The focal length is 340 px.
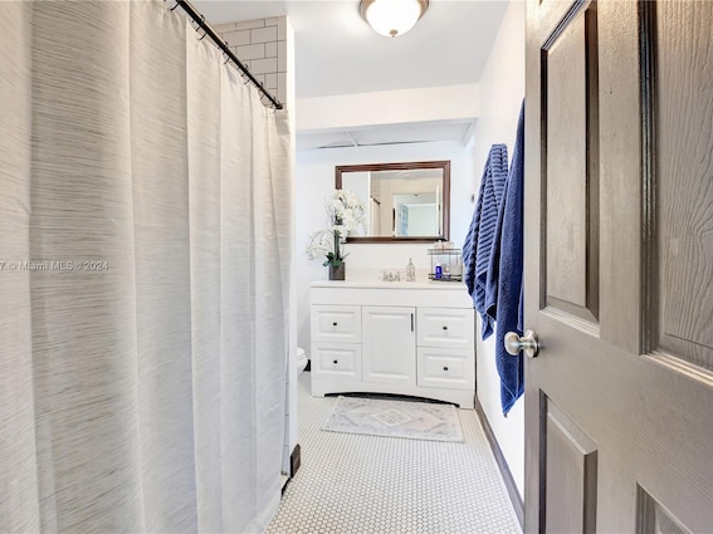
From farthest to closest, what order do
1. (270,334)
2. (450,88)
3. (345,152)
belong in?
1. (345,152)
2. (450,88)
3. (270,334)

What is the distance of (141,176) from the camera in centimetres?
79

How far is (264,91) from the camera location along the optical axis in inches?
58.2

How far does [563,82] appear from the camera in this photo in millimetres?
723

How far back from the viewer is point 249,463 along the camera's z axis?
1256 mm

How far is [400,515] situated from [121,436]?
4.15 ft

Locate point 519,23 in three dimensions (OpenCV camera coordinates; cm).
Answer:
(70, -105, 148)

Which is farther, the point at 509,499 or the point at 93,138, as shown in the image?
the point at 509,499

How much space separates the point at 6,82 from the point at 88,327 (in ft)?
1.38

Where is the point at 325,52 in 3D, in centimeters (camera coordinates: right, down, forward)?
(-19, -126, 200)

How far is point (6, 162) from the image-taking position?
52cm

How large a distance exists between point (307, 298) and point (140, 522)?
8.67 ft

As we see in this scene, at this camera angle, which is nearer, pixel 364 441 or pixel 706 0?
pixel 706 0

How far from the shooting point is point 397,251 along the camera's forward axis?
315 cm

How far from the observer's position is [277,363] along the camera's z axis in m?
1.48

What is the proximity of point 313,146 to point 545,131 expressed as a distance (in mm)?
2527

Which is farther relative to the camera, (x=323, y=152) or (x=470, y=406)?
(x=323, y=152)

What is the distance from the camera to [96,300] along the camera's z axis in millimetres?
640

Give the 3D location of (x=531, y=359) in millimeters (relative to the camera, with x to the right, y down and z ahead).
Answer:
(455, 242, 898)

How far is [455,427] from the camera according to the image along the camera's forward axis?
220 centimetres

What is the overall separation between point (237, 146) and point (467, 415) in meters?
2.21

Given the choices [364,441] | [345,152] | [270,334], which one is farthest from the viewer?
[345,152]

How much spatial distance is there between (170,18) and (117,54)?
1.08ft
